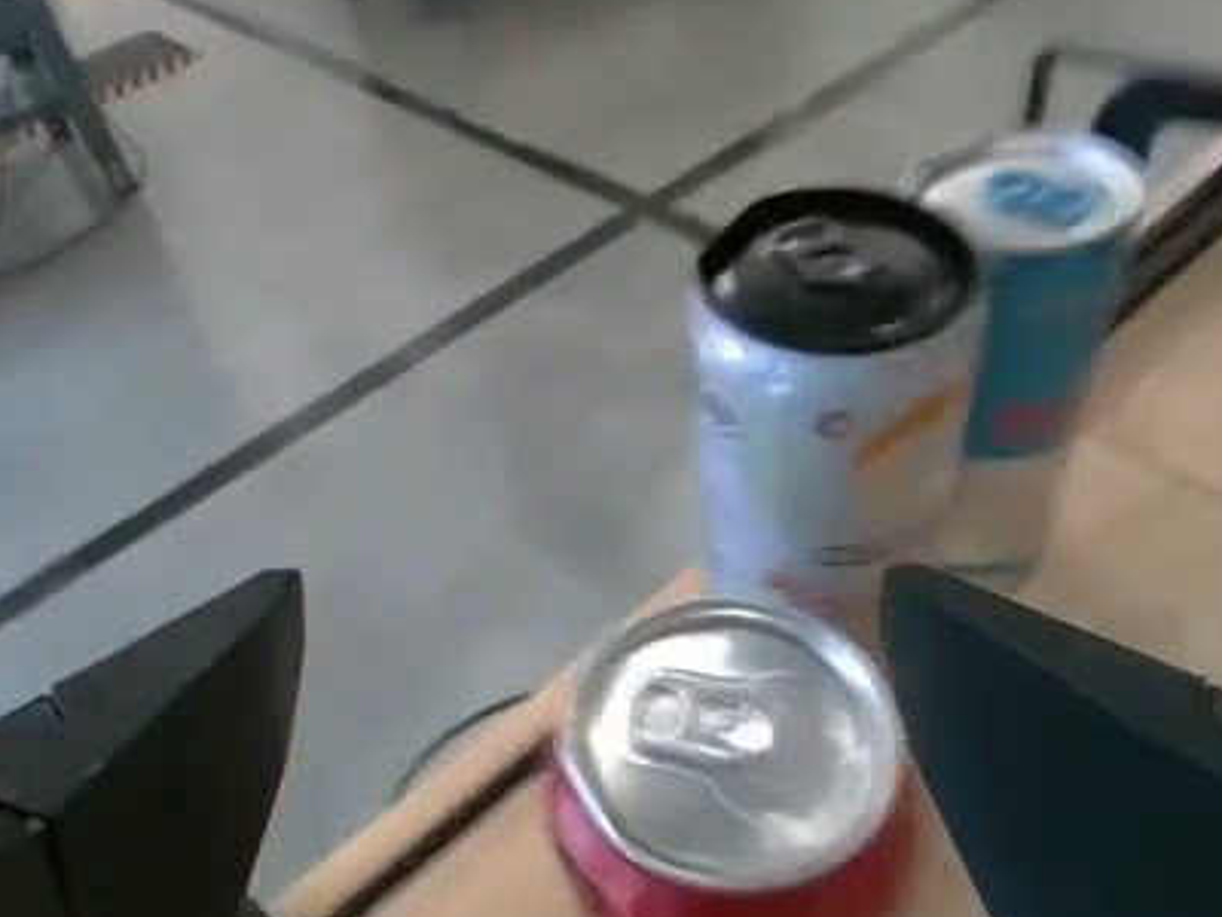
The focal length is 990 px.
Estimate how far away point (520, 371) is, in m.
1.91
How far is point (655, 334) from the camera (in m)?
1.91
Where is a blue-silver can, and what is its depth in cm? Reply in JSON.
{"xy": [1037, 191], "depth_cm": 23.5}
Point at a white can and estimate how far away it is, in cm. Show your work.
Pixel: (832, 310)
Edges: (701, 405), (966, 405)
Span in the image = 966 − 701 = 265 px
Physical span ≈ 5.1 cm
Distance from the camera = focal length × physical span / span in the image = 990 × 5.1 / 265 = 19.1 cm
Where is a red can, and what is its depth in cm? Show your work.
Pixel: (725, 805)
Edges: (551, 791), (902, 791)
Span in the image = 902 − 551 = 351 px
Physical span ≈ 5.5 cm
Distance from the camera = focal length × physical span / span in the image = 990 × 5.5 / 351 = 15.5 cm
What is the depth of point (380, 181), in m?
2.58
